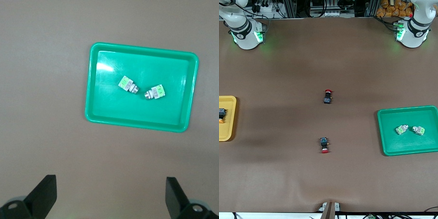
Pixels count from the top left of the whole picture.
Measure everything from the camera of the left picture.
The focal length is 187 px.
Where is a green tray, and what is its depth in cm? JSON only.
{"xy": [107, 96], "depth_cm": 62.0}
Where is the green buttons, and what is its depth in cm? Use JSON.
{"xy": [128, 84], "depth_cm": 58.5}
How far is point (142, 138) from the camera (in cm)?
63.9
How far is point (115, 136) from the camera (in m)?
0.641
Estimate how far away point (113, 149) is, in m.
0.648
